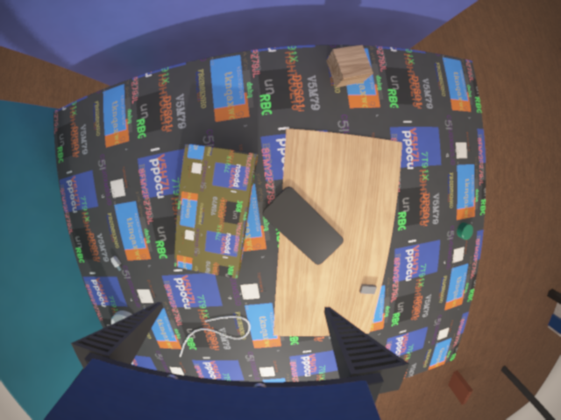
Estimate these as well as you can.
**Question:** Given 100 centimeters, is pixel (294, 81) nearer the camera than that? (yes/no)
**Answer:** Yes.

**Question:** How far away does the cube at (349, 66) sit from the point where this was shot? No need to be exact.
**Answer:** ~37 centimeters.

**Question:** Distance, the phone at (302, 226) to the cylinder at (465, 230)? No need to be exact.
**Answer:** ~39 centimeters.

